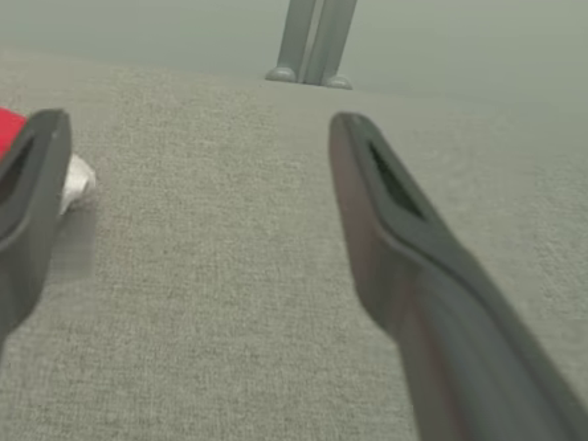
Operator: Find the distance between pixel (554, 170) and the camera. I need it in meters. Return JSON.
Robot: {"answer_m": 0.451}
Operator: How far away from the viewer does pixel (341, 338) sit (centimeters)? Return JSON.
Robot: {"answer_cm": 28.9}
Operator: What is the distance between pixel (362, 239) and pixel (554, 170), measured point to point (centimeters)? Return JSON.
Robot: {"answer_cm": 39.4}
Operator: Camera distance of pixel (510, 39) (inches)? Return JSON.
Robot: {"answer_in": 33.1}
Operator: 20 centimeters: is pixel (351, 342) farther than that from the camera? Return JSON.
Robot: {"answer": true}
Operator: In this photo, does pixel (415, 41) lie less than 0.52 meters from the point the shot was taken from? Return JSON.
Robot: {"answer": false}
